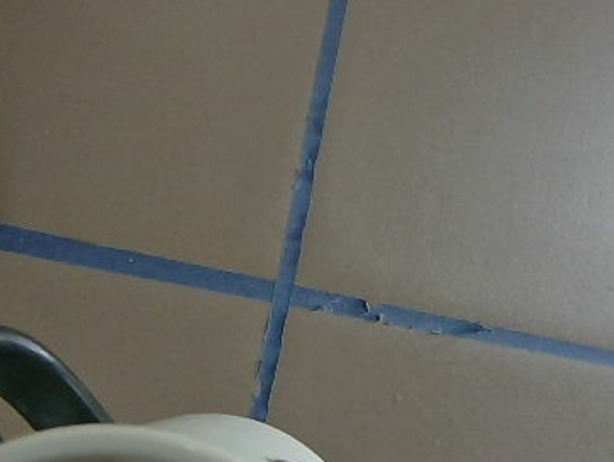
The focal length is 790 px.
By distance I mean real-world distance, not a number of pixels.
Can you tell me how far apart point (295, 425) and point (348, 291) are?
6.8 centimetres

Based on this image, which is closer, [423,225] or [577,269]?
[423,225]

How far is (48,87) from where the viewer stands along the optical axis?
0.305 m

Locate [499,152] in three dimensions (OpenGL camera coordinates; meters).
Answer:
(0.107, 0.044, -0.436)

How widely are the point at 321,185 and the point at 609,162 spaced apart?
21.6cm

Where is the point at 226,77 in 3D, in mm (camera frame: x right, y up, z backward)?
(-35, 68, -345)

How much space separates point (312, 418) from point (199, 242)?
104 millimetres

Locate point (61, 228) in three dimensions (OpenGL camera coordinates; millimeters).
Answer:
(-96, 1, -310)

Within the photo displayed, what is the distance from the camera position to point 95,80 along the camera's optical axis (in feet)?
1.033

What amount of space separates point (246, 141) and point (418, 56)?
0.110 metres

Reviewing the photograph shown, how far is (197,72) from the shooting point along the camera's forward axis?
0.338 metres

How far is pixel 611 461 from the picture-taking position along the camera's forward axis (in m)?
0.499

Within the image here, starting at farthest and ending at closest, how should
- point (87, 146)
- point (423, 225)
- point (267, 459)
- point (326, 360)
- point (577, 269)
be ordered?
point (577, 269) → point (423, 225) → point (326, 360) → point (87, 146) → point (267, 459)

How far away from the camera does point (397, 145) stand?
15.66 inches

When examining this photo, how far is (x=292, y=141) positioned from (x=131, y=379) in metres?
0.127

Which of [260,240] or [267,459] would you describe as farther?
[260,240]

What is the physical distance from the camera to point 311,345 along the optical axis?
37.5cm

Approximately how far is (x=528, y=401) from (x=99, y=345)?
257 millimetres

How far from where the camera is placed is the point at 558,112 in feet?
1.513

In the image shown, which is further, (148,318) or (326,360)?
(326,360)

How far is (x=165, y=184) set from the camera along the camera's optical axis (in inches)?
13.08

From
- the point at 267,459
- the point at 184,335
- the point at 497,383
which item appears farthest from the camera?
the point at 497,383

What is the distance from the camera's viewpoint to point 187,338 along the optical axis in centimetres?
34.1
